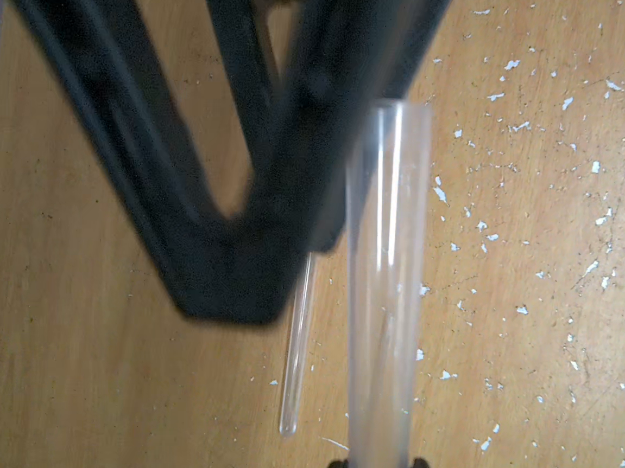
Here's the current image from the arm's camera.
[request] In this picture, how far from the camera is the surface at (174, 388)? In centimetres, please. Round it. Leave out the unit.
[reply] 35
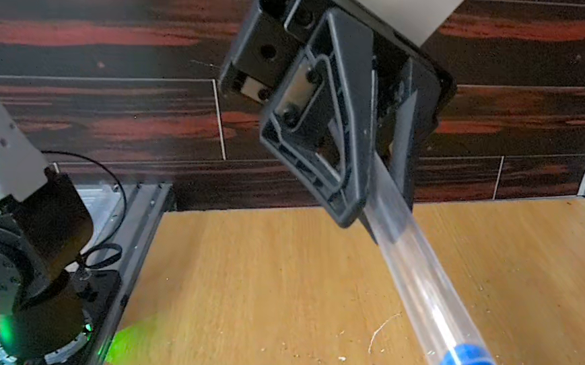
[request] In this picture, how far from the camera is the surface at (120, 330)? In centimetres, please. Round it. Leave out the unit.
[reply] 49
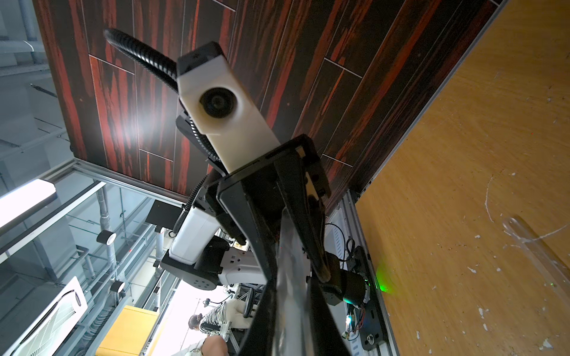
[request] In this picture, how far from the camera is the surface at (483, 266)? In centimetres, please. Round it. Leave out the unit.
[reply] 27
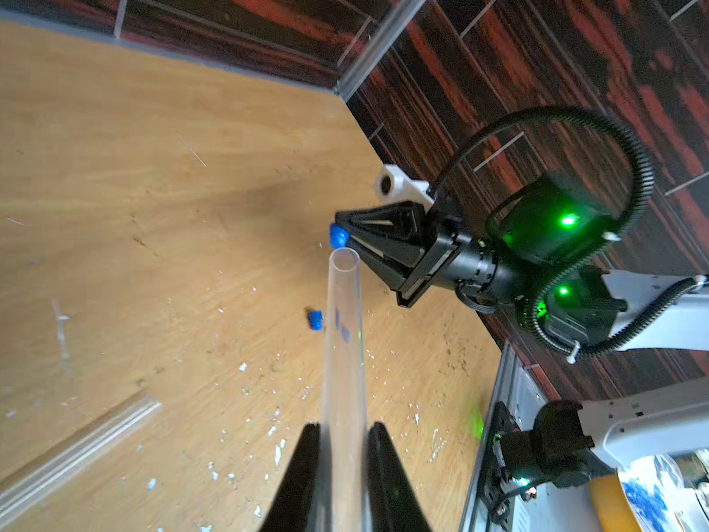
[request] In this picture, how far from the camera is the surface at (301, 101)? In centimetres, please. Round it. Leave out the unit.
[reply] 61
